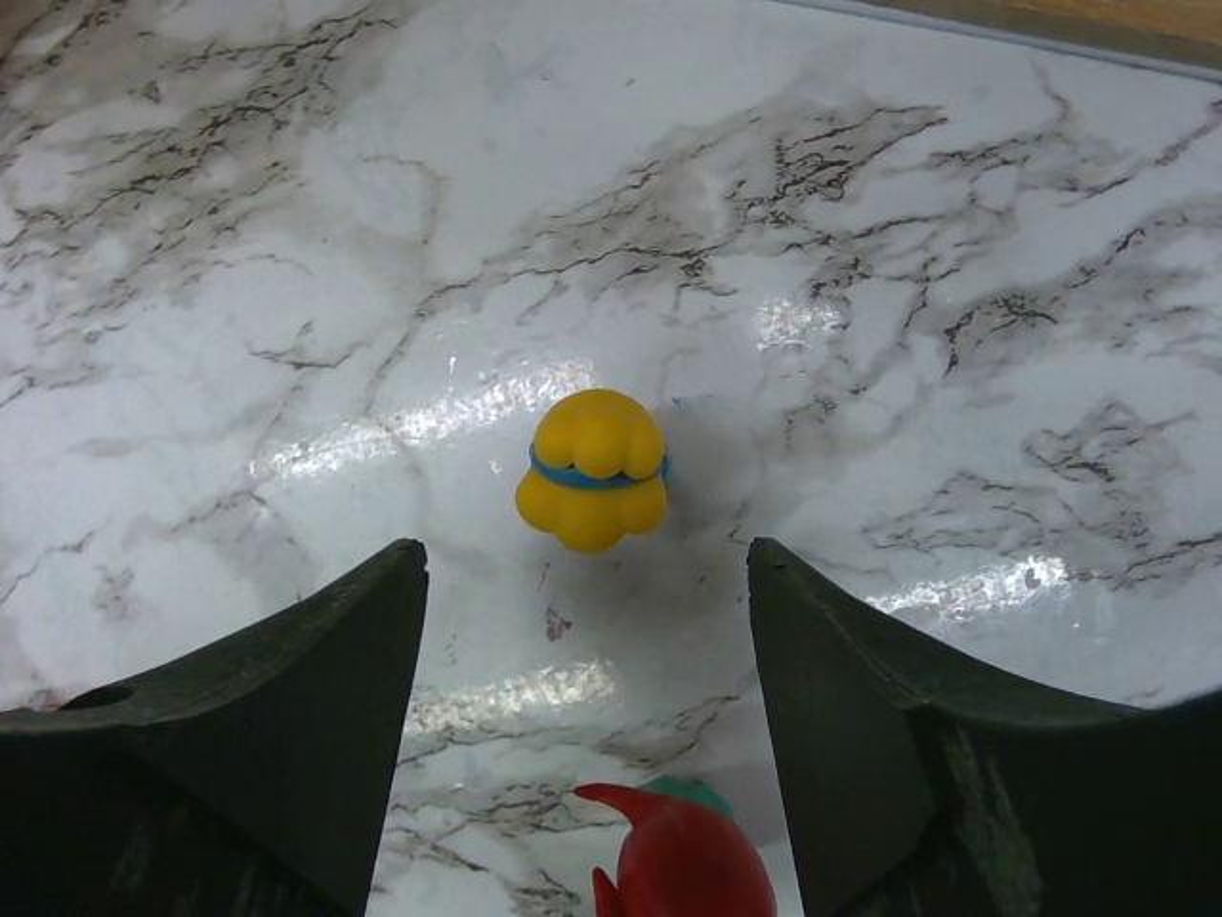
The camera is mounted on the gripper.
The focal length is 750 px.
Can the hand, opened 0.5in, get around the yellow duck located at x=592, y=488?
No
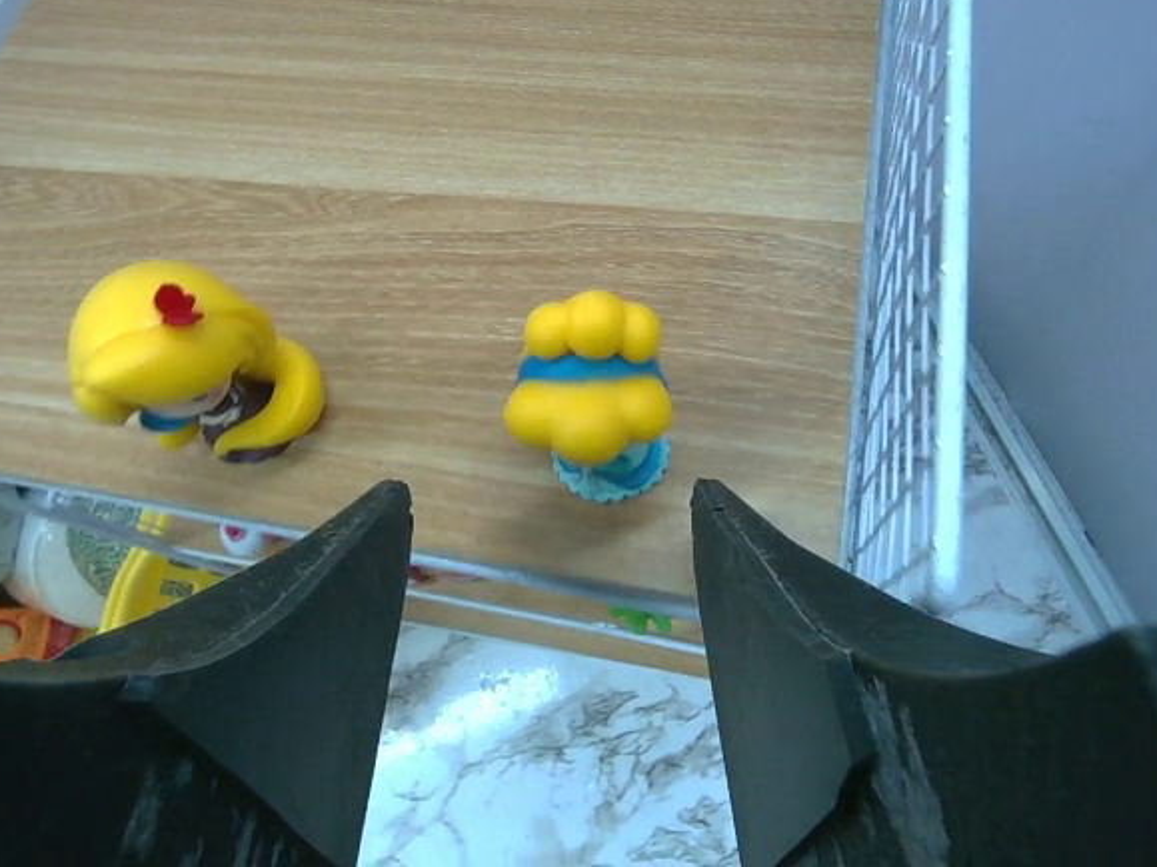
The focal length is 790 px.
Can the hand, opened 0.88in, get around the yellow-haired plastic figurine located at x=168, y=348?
No
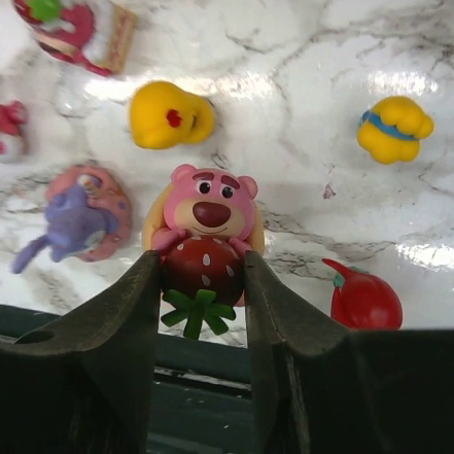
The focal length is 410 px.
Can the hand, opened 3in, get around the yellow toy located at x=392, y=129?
Yes
